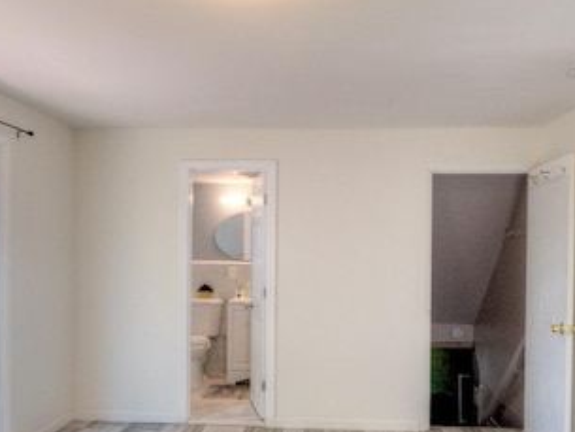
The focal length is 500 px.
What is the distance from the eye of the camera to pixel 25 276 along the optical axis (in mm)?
3325

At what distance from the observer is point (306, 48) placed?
2.34m

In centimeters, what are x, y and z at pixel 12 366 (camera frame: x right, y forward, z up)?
(-181, 317, -99)

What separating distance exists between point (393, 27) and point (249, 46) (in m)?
0.65

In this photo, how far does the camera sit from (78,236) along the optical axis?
3.97 metres

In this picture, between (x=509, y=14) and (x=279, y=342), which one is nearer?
(x=509, y=14)

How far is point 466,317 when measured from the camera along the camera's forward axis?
568cm

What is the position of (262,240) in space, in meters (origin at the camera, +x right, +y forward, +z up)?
(-0.20, 4.00, -0.21)

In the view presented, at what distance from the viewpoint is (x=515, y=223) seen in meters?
4.69

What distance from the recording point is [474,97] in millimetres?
3101

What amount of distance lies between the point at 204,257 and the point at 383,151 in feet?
8.47

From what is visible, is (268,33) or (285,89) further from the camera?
(285,89)

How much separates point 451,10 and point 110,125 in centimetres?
281

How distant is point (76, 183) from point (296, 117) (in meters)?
1.87

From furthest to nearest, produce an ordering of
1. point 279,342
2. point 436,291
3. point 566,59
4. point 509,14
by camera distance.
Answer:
point 436,291 → point 279,342 → point 566,59 → point 509,14

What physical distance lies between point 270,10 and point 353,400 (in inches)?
117

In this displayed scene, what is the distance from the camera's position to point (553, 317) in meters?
3.27

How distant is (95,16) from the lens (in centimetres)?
203

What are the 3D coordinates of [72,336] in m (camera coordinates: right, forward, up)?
(-1.73, 3.91, -0.98)

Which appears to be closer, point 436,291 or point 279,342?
point 279,342

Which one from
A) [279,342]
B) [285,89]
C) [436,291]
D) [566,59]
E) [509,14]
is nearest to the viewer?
[509,14]

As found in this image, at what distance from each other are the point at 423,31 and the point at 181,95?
61.2 inches

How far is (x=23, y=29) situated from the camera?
2154mm
